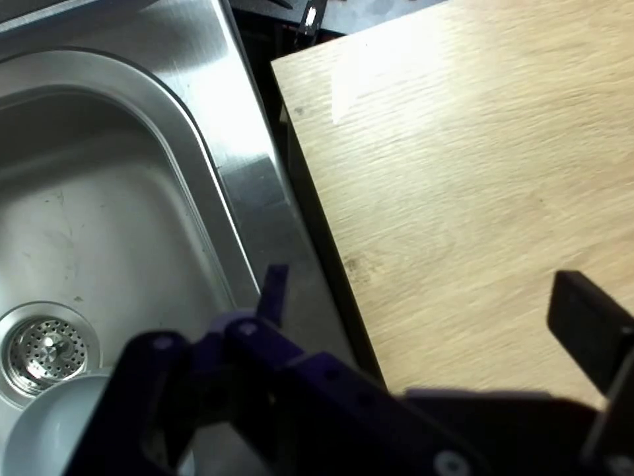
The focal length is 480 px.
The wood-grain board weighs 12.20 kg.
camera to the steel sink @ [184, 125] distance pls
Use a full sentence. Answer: The steel sink @ [184, 125] lies at roughly 36.7 centimeters from the camera.
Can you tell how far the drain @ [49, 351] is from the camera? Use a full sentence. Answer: Seen from the camera, the drain @ [49, 351] lies at a depth of 50.8 centimeters.
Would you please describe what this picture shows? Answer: A dark gripper is seen from above, over a metal sink with a pale bowl in it, beside a light wood-grain surface.
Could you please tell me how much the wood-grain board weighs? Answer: 12.20 kg
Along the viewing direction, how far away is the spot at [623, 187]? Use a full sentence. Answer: The estimated depth of the spot at [623, 187] from the camera is 38.0 centimeters.
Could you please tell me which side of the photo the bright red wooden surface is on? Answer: It's on the right, but it's light brown, not red.
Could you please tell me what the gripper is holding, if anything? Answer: Nothing that can be seen
